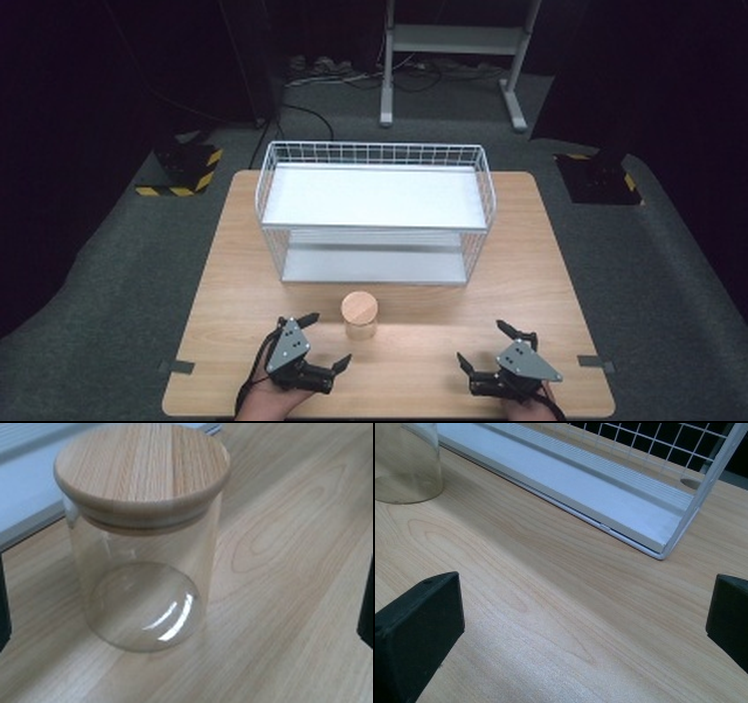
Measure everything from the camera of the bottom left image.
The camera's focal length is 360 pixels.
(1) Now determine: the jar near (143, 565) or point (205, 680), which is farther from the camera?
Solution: point (205, 680)
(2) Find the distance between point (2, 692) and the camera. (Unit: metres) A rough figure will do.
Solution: 0.15 metres
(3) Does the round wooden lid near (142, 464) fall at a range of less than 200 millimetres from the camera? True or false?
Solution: true
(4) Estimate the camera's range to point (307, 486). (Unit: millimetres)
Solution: 293 millimetres
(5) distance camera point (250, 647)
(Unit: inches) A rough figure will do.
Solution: 7 inches
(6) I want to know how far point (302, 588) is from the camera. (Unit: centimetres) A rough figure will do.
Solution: 21 centimetres
